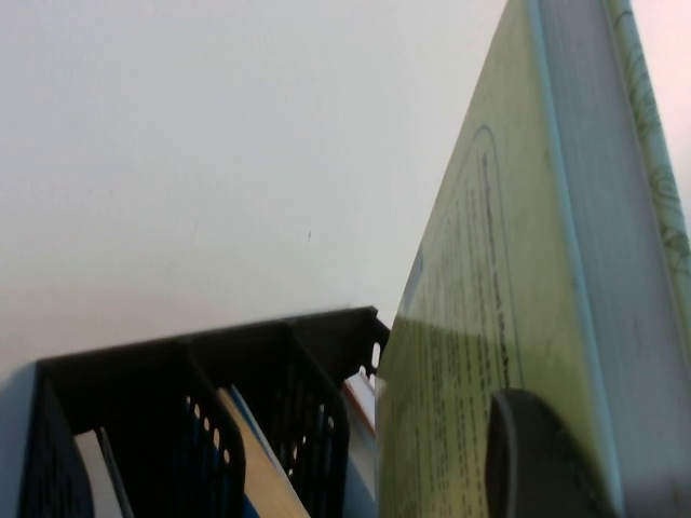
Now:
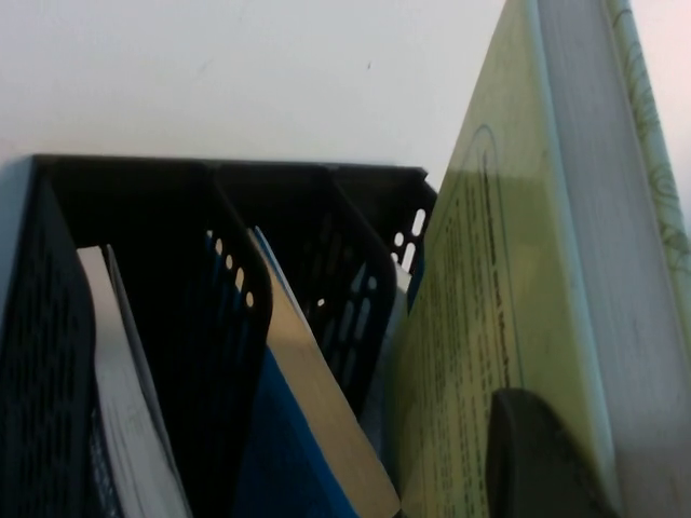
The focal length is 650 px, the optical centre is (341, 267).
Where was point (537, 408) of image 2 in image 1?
on the gripper
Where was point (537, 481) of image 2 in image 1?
on the gripper
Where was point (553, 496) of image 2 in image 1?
on the gripper
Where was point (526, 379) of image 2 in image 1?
on the gripper
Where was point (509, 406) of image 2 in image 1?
on the gripper
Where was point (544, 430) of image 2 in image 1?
on the gripper
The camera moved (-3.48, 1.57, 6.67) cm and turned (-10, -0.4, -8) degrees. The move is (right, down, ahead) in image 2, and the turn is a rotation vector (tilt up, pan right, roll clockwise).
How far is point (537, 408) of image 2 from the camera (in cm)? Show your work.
In image 1: it moves with the camera, so can't triangulate
Depth by eye ≈ 9.9 cm
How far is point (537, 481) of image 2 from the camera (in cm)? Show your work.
In image 1: it moves with the camera, so can't triangulate
Depth by eye ≈ 7.9 cm
